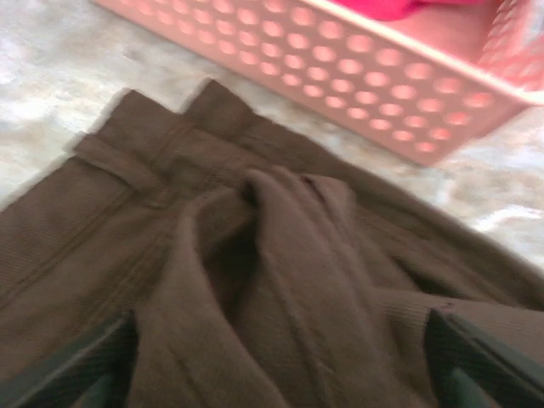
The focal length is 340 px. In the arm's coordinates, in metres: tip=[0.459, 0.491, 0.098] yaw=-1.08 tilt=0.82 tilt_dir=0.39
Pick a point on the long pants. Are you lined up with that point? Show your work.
Long pants: at (127, 212)
Spot straight below the gripper: (273, 328)
Gap right in the image ≈ -0.066 m
Gap up in the image ≈ 0.051 m
Image right, in the arm's axes = (cos(yaw), sin(yaw)) = (cos(-1.08), sin(-1.08)) = (0.471, -0.882)
Image up, in the arm's axes = (-sin(yaw), cos(yaw)) = (0.882, 0.471)
Move = gap right · image right + gap up · image up = -0.066 · (0.471, -0.882) + 0.051 · (0.882, 0.471) = (0.014, 0.082) m
New position = tip + move = (0.459, 0.491) + (0.014, 0.082) = (0.473, 0.573) m
Distance to move = √(0.014² + 0.082²) = 0.083 m
Lined up (within 0.02 m)? 0.083 ≥ 0.02, so no
